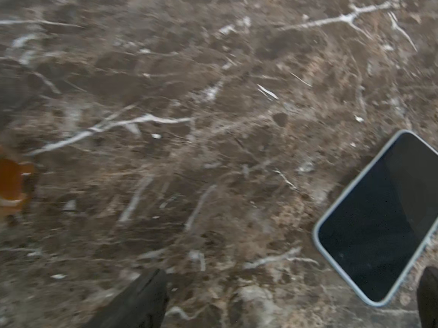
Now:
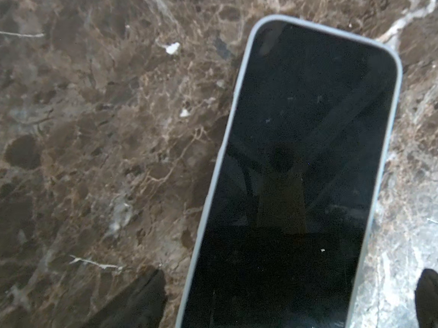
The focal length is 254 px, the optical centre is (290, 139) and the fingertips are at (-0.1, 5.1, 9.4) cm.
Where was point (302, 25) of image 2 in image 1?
[421, 141]
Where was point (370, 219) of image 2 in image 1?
[423, 243]
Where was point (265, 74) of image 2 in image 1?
[398, 150]
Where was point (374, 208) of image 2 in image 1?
[426, 240]
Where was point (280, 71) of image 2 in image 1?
[404, 155]
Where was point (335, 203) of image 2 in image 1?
[410, 218]
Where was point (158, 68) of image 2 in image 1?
[349, 122]
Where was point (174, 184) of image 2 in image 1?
[335, 168]
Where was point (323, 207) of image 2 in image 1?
[405, 217]
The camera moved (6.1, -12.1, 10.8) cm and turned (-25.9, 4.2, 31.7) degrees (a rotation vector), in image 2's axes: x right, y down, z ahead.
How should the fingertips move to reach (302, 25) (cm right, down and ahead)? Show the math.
In image 1: (421, 141)
Lens distortion: small, but non-square pixels can throw off triangulation
Depth ≈ 12.1 cm
Right of the camera ≈ 0.6 cm
Down from the camera ≈ -5.1 cm
Offset = (right, down, depth) - fingertips = (0.6, -5.1, 12.1) - (-0.1, 5.1, 9.4) = (0.7, -10.2, 2.7) cm
Would the fingertips close on that exact spot? no
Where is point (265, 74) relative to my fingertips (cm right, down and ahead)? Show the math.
In image 1: (398, 150)
Lens distortion: small
With the camera's turn undone = (398, 150) rotated by (25.9, -4.2, -31.7) degrees = (346, -27)
Parallax in y = -27 - 74 = -101 px
Pixels from centre = -27 - 139 = -166 px
Depth = (focal length × move down - pixels from centre × move ahead) / parallax = (254 × (-12.1) - (-166) × 10.8) / (-101) = (-3073.4 - (-1792.8)) / (-101) = -1280.6 / (-101) = 12.7 cm
Right of the camera ≈ -1.2 cm
Down from the camera ≈ -3.0 cm
Offset = (right, down, depth) - fingertips = (-1.2, -3.0, 12.7) - (-0.1, 5.1, 9.4) = (-1.1, -8.1, 3.3) cm
Would the fingertips close on that exact spot? no
